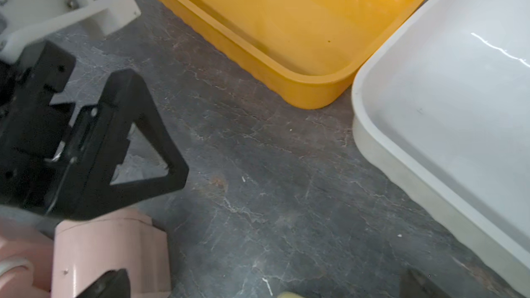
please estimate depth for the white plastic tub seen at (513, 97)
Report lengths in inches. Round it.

Approx. 12 inches.

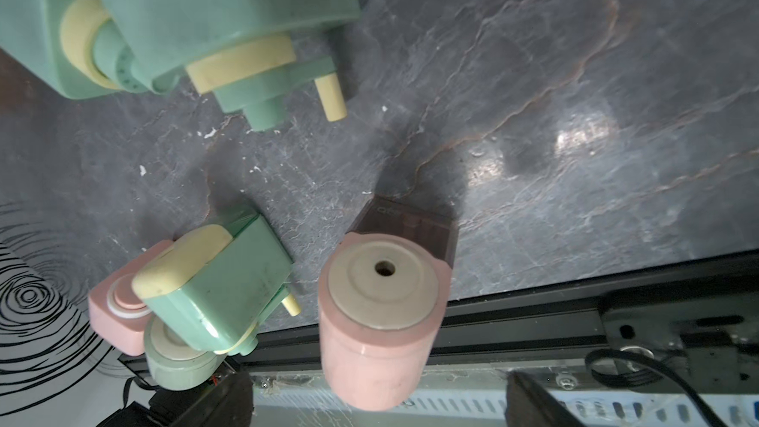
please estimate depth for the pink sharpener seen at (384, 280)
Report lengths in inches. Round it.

Approx. 5 inches.

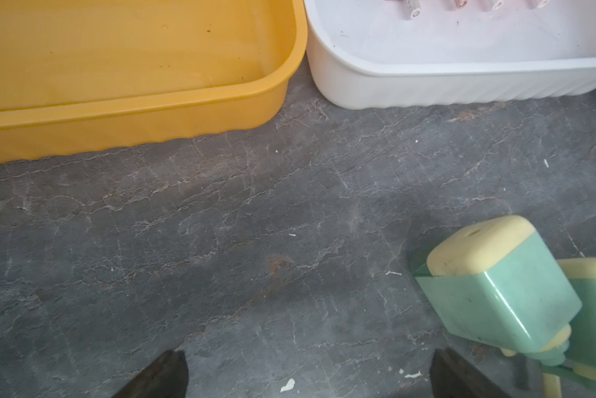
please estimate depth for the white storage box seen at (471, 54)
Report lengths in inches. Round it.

Approx. 12 inches.

